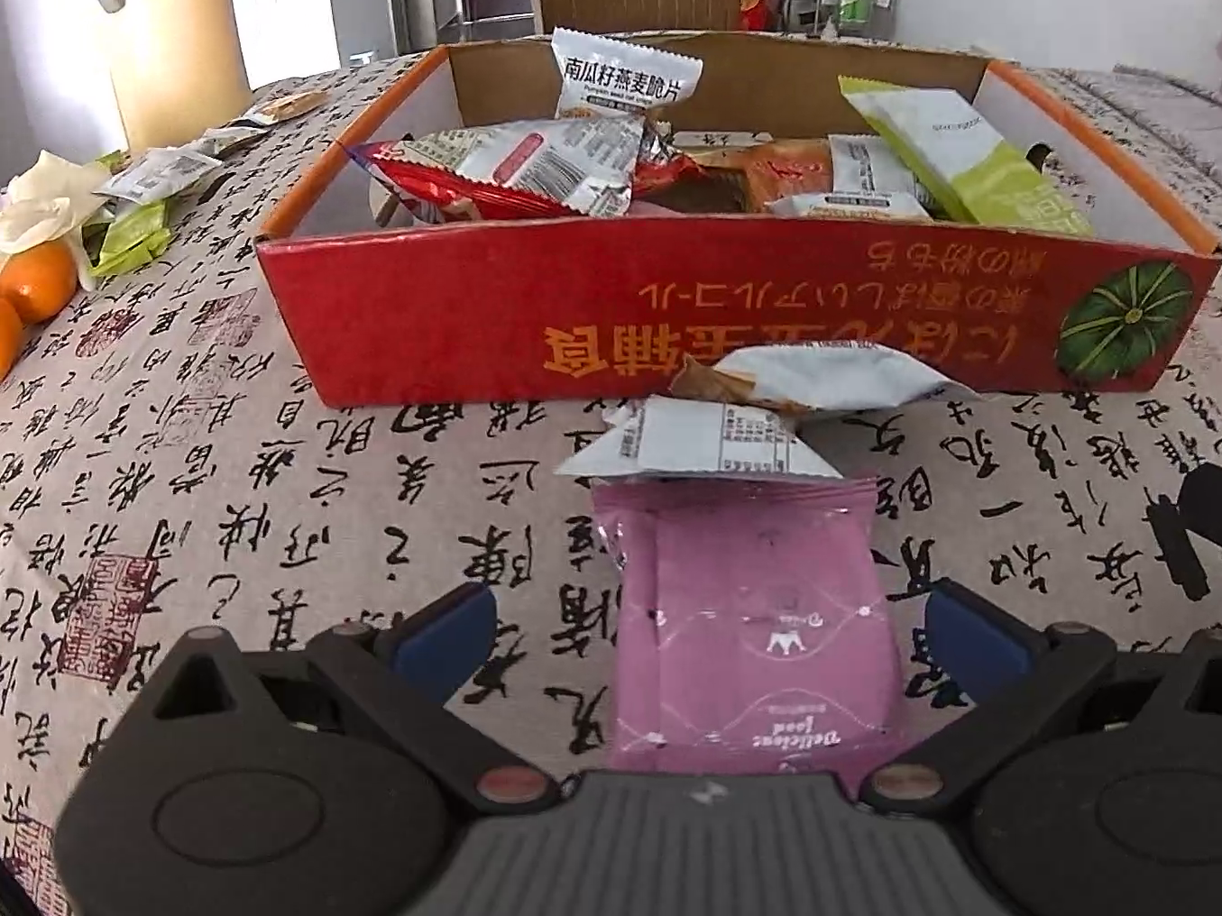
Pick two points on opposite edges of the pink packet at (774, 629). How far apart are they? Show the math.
Physical size ≈ 6.2 cm
Endpoints: (617, 632), (893, 628)
Size in the image = √((893 − 617)² + (632 − 628)²) = 276 px
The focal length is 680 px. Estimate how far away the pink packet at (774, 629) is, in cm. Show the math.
Depth = focal length × physical size / size in the image = 680 × 6.2 / 276 = 15.3 cm
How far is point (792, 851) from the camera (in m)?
0.050
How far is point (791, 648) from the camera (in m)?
0.139
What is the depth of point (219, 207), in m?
0.334
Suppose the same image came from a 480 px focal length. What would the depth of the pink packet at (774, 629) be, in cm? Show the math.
Depth = focal length × physical size / size in the image = 480 × 6.2 / 276 = 10.8 cm
